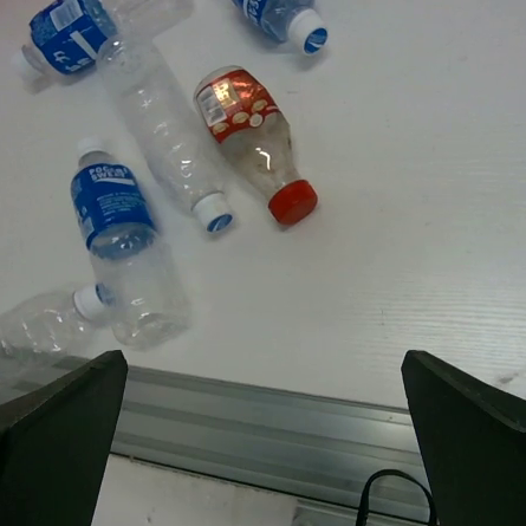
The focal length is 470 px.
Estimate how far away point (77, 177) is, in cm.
41.8
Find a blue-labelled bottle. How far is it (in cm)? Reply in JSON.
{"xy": [140, 290], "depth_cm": 44.5}
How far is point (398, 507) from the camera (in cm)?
33.9
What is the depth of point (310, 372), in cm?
38.1
